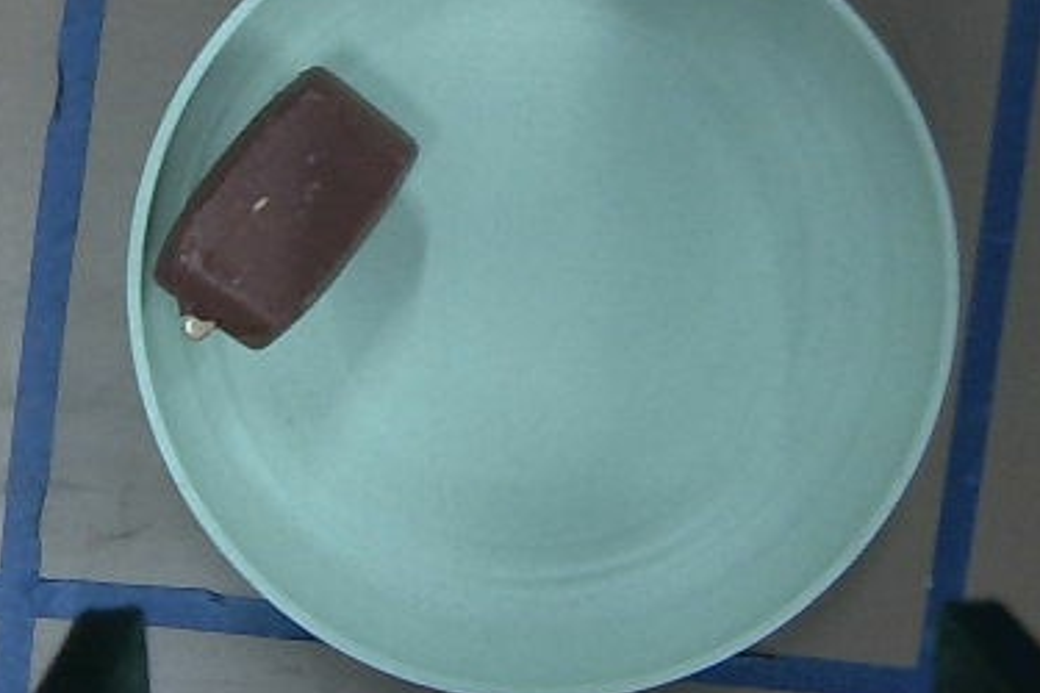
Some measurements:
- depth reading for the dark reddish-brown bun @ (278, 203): 0.284 m
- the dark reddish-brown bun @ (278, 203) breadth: 0.036 m
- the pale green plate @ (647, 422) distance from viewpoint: 0.332 m
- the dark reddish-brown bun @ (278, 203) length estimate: 0.063 m
